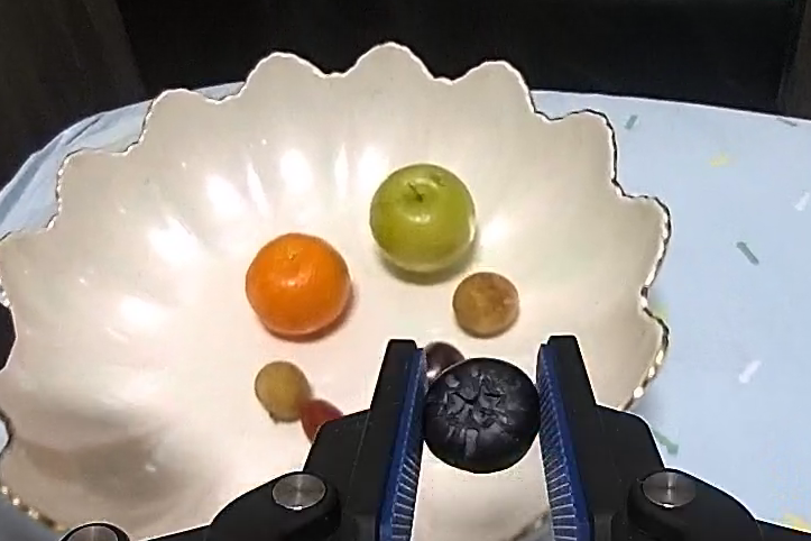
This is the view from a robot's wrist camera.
In a Ken Burns effect going from the large orange at (297, 283) to the green apple, does the view drift right or left?
=> right
Suppose this photo were printed on window glass so it reads correctly from indoors. Seen from outdoors, is the large orange at (297, 283) to the right or left of the small dark round fruit at (478, 404)?
=> right
Counting pixel rows from the top of the image, which of the green apple or the small dark round fruit at (478, 404) has the higher row index?
=> the small dark round fruit
Rotate this image 180 degrees: would the green apple then appear lower than the small dark round fruit at (478, 404)?
=> yes
With focus locked on the large orange at (297, 283), does the small dark round fruit at (478, 404) sit in front of the focus or behind the focus?
=> in front of the focus
